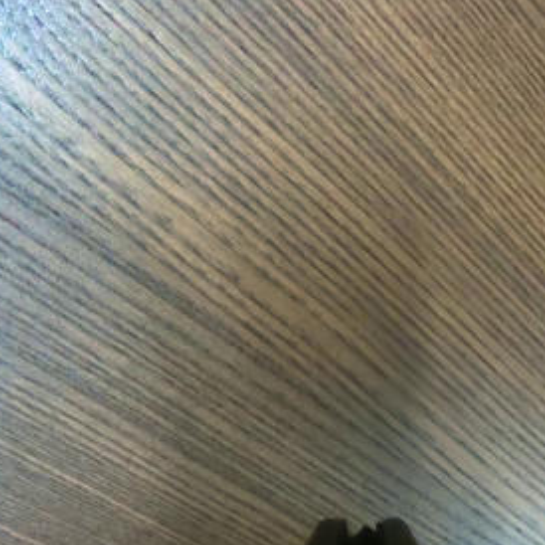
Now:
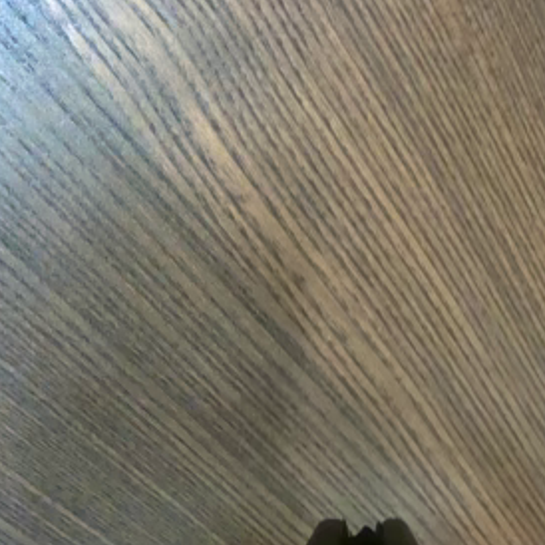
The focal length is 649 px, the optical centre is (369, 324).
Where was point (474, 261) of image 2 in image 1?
[378, 163]
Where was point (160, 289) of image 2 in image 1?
[2, 257]
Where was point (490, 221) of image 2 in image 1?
[387, 112]
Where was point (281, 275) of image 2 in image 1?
[140, 219]
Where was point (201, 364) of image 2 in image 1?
[73, 332]
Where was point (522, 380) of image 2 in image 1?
[475, 293]
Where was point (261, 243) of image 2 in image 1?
[107, 187]
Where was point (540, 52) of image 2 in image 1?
out of view
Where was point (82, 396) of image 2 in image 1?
out of view
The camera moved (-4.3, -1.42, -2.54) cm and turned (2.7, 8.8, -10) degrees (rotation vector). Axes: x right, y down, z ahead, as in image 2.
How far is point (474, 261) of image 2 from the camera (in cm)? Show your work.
In image 1: (378, 163)
Lens distortion: small
Corrected for the turn = (378, 163) rotated by (-2.7, -8.8, 10) degrees = (304, 189)
Shift in x = 304 - 474 = -170 px
Pixels from centre = 304 - 369 = -65 px
Depth = (focal length * move right - pixels from centre * move ahead) / shift = (649 * (-4.3) - (-65) * (-2.54)) / (-170) = (-2790.7 - 165.1) / (-170) = -2955.8 / (-170) = 17.4 cm
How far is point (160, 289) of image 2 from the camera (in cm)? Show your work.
In image 1: (2, 257)
Lens distortion: small
Corrected for the turn = (2, 257) rotated by (-2.7, -8.8, 10) degrees = (-123, 204)
Shift in x = -123 - 160 = -283 px
Pixels from centre = -123 - 369 = -492 px
Depth = (focal length * move right - pixels from centre * move ahead) / shift = (649 * (-4.3) - (-492) * (-2.54)) / (-283) = (-2790.7 - 1249.68) / (-283) = -4040.38 / (-283) = 14.3 cm
